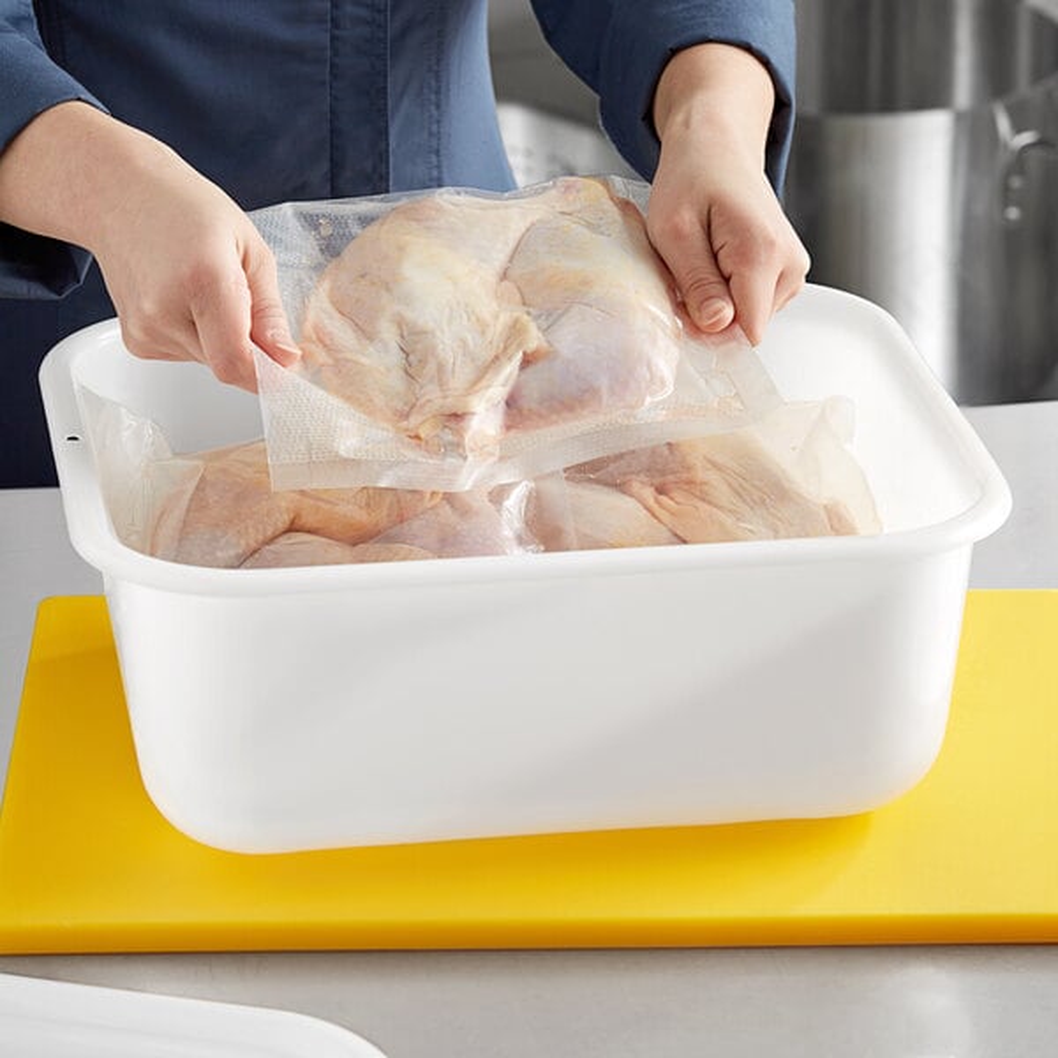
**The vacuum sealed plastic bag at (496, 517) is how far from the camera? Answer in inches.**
42.1 in

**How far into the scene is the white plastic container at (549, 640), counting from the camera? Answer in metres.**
0.994 m

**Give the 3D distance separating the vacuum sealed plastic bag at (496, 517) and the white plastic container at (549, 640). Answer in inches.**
3.6 in

